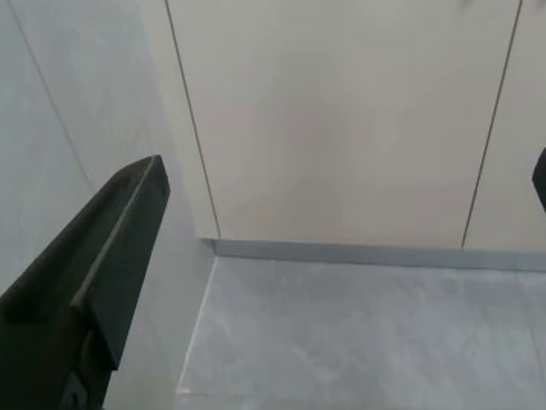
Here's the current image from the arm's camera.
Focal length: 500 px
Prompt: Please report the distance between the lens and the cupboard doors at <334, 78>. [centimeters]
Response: 56.3 cm

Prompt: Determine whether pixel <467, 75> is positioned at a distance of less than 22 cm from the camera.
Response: no

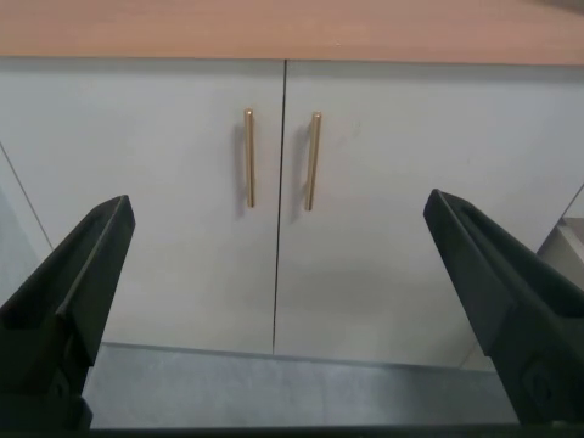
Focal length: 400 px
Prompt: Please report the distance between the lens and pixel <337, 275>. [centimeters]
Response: 64.3 cm

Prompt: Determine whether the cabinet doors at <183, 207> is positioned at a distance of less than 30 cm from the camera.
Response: no

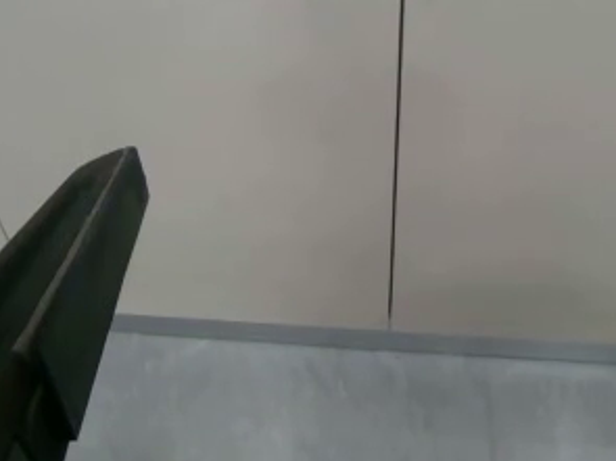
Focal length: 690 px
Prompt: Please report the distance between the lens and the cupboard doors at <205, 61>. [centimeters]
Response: 49.4 cm

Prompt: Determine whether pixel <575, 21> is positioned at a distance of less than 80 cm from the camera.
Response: yes

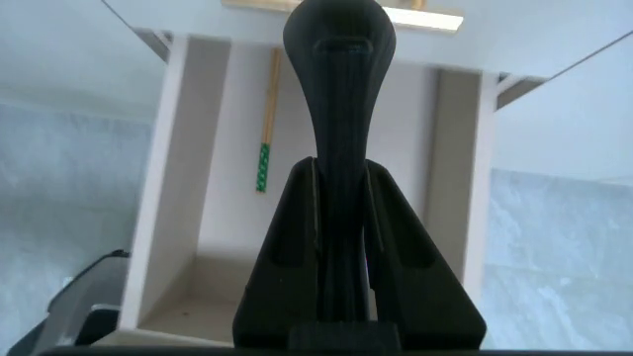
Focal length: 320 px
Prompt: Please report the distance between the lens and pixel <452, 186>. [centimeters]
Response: 43.7 cm

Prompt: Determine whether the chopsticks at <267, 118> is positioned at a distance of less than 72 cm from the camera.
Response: yes

